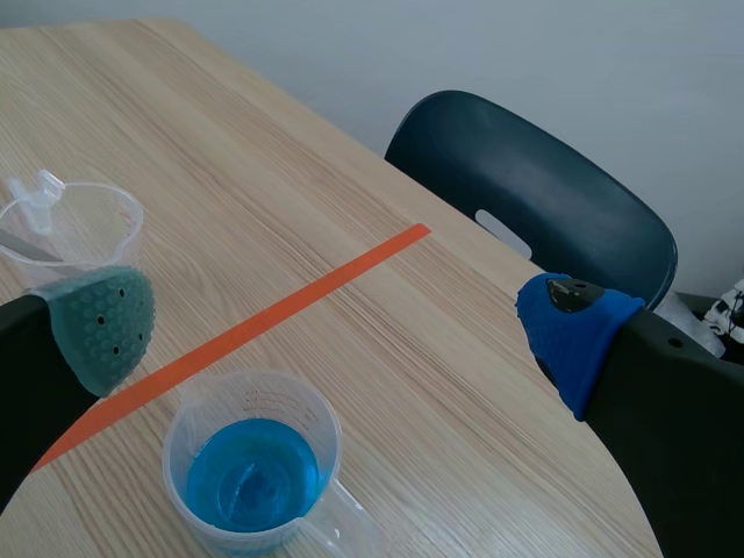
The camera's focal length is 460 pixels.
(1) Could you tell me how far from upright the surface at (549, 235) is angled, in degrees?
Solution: 10
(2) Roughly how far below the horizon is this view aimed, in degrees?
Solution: 45
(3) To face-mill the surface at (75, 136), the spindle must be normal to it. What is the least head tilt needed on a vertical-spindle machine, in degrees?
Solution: 0
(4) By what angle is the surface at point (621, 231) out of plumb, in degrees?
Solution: 30
